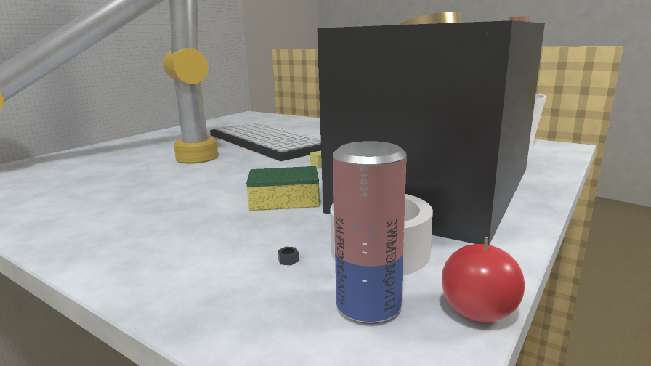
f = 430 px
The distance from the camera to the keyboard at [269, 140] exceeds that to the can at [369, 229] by 55.7 centimetres.
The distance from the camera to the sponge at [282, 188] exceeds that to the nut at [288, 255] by 13.1 centimetres.
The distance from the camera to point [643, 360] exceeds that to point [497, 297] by 112.0 centimetres.
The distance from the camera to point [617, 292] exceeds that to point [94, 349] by 76.6 centimetres.
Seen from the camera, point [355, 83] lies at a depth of 47.1 centimetres.
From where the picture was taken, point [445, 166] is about 44.7 centimetres away.
